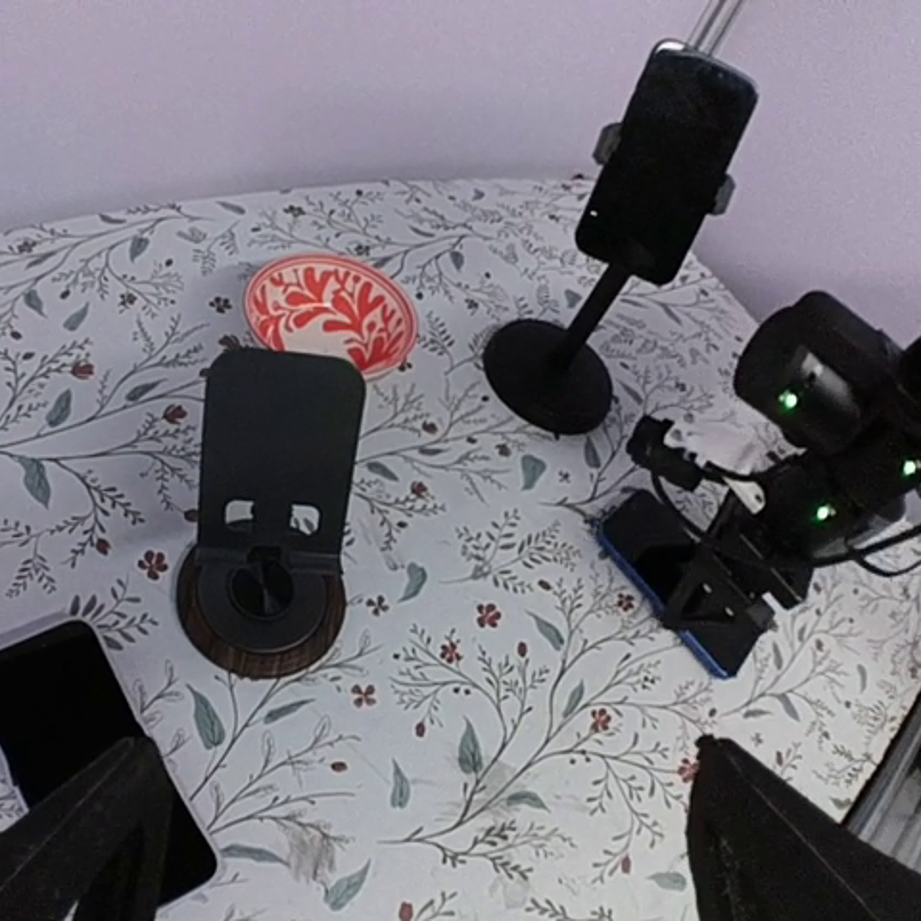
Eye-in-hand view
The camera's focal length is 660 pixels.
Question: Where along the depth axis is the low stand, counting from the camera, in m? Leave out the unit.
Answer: 0.278

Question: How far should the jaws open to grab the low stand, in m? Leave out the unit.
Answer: 0.068

